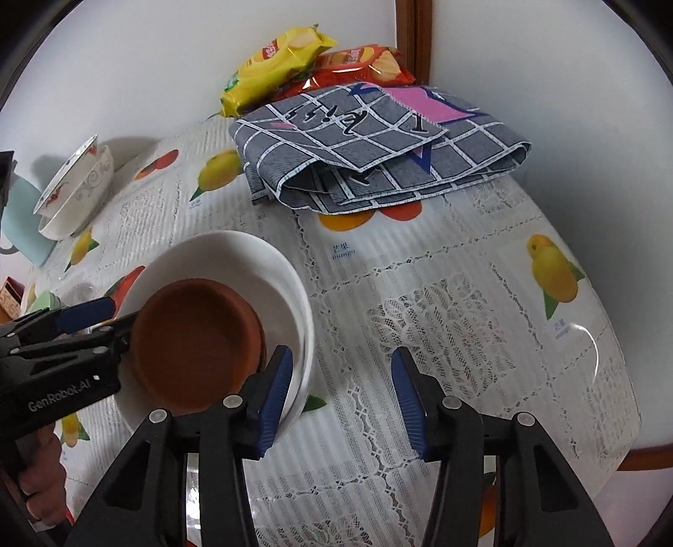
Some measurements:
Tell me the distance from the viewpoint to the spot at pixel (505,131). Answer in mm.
179 mm
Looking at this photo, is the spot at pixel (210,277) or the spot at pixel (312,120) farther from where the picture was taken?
the spot at pixel (312,120)
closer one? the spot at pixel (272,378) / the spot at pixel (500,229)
the spot at pixel (272,378)
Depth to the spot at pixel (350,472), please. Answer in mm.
119 mm
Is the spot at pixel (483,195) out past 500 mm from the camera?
no
